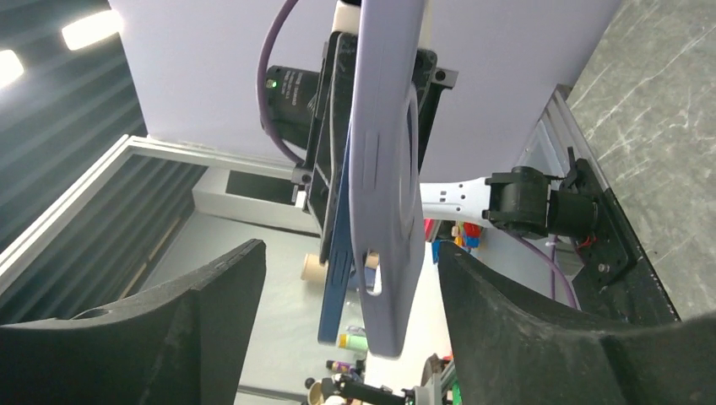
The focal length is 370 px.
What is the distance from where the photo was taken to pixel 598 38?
2.014ft

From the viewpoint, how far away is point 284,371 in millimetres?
2693

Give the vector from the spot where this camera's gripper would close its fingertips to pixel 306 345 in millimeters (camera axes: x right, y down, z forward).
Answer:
(-450, 1107, 2693)

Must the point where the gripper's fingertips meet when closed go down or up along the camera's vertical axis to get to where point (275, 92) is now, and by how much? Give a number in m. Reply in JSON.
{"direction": "up", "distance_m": 0.103}

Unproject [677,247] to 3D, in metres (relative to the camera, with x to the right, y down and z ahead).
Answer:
(0.320, 0.048, 0.370)

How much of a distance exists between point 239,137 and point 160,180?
2.77m

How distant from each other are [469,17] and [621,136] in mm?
310

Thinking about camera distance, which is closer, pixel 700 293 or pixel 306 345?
pixel 700 293

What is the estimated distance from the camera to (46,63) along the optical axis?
209.3 cm

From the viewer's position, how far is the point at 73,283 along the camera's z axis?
2488mm

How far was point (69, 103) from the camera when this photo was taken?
2.25 m

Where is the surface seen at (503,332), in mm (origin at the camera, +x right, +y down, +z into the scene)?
(29, 28, 77)

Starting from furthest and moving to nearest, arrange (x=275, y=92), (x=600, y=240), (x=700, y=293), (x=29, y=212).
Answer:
(x=29, y=212) → (x=600, y=240) → (x=700, y=293) → (x=275, y=92)

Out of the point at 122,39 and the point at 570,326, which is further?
the point at 122,39

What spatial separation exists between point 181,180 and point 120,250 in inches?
34.76

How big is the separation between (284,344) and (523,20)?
2.79 m

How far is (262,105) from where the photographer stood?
0.28 meters

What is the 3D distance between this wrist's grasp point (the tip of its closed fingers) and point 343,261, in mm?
8

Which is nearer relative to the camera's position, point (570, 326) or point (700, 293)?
point (570, 326)

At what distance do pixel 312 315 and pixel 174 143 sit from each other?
7.839 ft

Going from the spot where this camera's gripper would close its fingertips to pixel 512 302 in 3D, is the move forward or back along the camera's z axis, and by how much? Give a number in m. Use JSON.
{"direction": "back", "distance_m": 0.067}

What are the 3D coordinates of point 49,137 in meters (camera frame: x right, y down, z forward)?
(-1.883, -0.376, 2.163)

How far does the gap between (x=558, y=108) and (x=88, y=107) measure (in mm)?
2818

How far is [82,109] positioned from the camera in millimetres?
2347

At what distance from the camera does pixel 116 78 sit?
259.9cm

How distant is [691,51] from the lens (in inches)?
15.56

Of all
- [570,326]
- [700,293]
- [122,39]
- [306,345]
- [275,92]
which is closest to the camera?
[570,326]
